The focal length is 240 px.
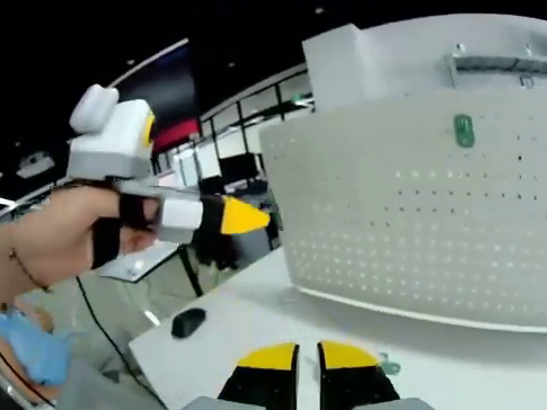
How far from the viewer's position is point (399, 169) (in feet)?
1.00

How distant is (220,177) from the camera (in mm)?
3048

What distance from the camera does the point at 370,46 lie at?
7.370ft

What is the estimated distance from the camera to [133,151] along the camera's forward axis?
5.99 inches

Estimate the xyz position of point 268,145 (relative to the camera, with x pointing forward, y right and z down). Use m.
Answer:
(0.473, -0.011, -0.119)

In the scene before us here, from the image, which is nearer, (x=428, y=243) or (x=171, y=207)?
(x=171, y=207)

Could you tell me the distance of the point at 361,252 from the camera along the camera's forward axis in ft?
1.28

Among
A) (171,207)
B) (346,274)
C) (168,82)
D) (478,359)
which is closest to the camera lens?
(171,207)

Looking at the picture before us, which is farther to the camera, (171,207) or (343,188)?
(343,188)

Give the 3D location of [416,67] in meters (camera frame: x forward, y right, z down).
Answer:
(1.975, 1.488, -1.601)

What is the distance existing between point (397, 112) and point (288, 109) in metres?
3.91

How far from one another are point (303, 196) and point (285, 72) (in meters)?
3.87

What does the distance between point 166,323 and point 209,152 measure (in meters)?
5.23

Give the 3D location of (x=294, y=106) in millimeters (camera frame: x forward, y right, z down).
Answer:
(3776, 314, -1667)

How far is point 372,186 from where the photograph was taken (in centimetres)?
34.2

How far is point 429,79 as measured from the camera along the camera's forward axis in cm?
193.3

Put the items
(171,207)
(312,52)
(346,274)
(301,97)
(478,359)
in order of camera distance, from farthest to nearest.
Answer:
(301,97) > (312,52) > (346,274) > (478,359) > (171,207)

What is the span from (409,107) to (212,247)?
2.82m

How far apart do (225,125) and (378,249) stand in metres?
5.17

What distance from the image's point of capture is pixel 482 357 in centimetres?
19.1

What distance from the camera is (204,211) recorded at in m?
0.18

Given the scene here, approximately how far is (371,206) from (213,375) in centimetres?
39.1

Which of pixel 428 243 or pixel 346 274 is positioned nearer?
pixel 428 243
